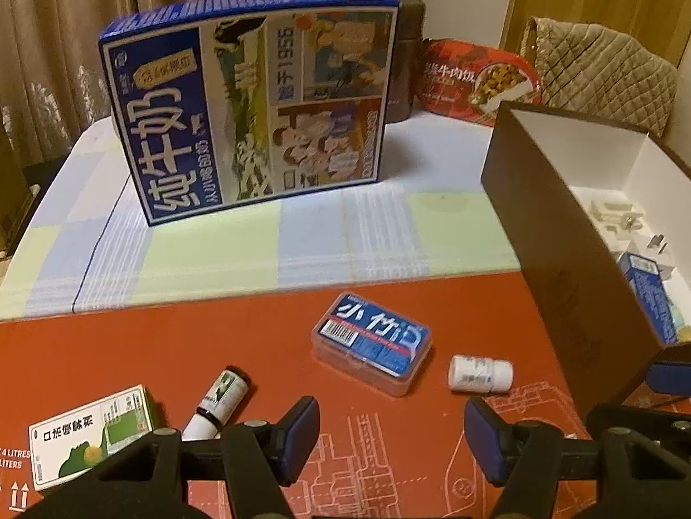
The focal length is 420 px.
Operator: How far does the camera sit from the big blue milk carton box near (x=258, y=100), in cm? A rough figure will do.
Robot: 35 cm
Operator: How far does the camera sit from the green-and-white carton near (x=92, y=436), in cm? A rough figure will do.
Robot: 23 cm
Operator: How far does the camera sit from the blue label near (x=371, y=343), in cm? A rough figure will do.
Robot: 31 cm
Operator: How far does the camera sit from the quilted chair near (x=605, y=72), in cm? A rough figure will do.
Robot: 65 cm
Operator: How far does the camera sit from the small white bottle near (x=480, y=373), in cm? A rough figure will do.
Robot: 31 cm
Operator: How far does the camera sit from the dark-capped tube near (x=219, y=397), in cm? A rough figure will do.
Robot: 27 cm
